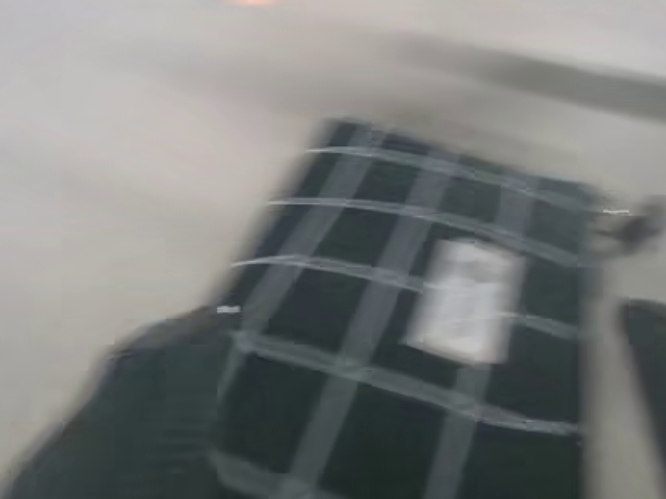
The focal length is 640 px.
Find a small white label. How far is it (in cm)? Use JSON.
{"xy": [459, 324], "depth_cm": 21.5}
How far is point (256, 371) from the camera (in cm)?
19.3
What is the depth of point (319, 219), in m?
0.257
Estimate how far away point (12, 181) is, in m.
0.296
